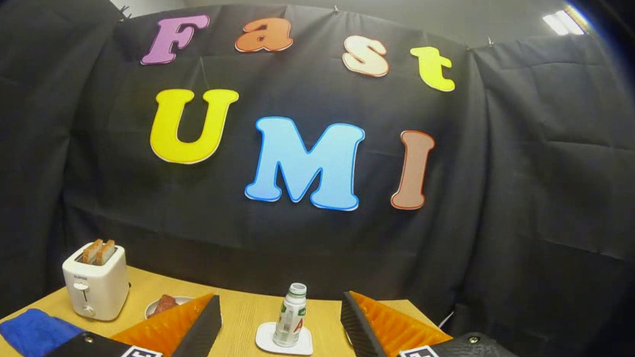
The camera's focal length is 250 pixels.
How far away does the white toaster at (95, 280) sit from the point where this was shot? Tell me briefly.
Around 0.337 m.
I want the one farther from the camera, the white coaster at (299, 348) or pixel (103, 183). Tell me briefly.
Pixel (103, 183) is further.
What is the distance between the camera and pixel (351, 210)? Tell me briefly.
About 0.790 m.
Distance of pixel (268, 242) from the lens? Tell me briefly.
0.757 m or so.
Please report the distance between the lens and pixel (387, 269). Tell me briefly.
0.798 m or so.
